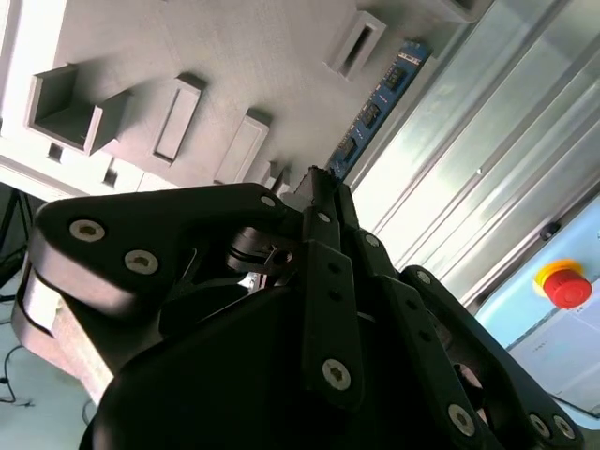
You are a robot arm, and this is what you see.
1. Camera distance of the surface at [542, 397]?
Around 9.3 centimetres
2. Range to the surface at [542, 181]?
Around 28.3 centimetres
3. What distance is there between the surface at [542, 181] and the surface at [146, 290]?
Around 30.7 centimetres
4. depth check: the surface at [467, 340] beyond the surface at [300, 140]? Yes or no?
No
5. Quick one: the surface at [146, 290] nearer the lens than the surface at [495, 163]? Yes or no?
Yes
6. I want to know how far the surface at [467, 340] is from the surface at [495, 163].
Around 21.0 centimetres
